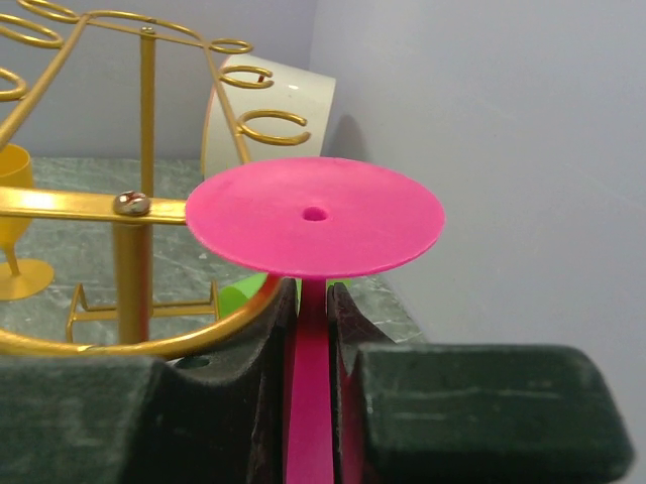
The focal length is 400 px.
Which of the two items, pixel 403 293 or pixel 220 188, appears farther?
pixel 403 293

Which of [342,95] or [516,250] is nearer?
[516,250]

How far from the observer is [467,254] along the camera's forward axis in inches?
19.11

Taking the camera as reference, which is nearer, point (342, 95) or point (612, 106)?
point (612, 106)

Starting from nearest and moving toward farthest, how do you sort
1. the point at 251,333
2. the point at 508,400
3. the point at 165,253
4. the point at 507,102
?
1. the point at 508,400
2. the point at 251,333
3. the point at 507,102
4. the point at 165,253

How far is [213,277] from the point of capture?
0.566 metres

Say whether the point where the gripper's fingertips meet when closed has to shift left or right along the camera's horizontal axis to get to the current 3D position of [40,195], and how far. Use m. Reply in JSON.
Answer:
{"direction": "left", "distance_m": 0.073}

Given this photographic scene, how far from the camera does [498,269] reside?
1.465ft

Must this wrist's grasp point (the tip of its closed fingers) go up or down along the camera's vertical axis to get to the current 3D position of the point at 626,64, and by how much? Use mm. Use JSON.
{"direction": "up", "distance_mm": 159}

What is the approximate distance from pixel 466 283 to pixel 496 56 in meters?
0.262

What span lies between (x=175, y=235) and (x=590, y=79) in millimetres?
567

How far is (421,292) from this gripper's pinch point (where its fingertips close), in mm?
445

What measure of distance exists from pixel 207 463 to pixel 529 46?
461mm

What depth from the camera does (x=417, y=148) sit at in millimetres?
560

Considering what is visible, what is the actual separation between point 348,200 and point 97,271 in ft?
1.714

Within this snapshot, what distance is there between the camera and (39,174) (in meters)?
0.676

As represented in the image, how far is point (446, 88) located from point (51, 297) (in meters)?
0.553

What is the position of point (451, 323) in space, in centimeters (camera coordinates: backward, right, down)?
(-51.9, 15.9, 11.0)

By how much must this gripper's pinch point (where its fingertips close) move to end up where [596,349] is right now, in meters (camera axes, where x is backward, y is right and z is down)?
(-0.204, 0.242, 0.082)

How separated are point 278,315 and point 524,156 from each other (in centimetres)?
38.4

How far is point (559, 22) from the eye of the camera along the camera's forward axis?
363mm

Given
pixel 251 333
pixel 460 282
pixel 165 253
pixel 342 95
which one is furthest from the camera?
pixel 342 95

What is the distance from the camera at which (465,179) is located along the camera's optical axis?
1.579 ft

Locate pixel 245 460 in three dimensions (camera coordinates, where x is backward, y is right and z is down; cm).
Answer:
(-6.3, -1.4, 3.5)

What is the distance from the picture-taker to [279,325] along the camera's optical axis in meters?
0.097

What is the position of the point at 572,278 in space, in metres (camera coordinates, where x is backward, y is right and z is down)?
(-0.369, 0.227, 0.037)

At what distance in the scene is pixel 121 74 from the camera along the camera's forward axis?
72.5 centimetres
